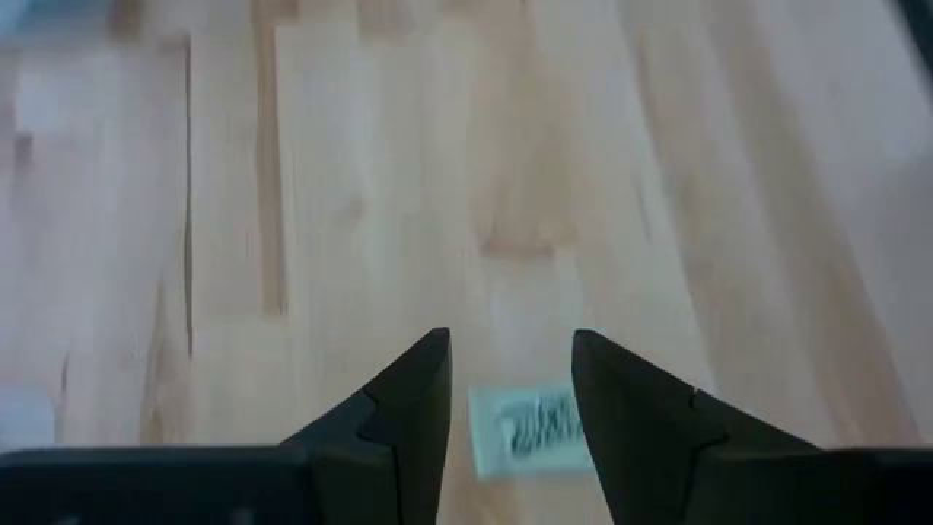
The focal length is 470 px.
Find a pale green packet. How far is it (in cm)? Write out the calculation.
Position in the image: (526, 428)
Endpoints: (528, 388), (534, 473)
Apparent span = √((534 − 528)² + (473 − 388)²) = 85 px
Actual span ≈ 3.4 cm
Depth = focal length × actual span / apparent span = 470 × 3.4 / 85 = 18.8 cm
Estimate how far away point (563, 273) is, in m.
0.213
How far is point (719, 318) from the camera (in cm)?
20.8
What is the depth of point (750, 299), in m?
0.209
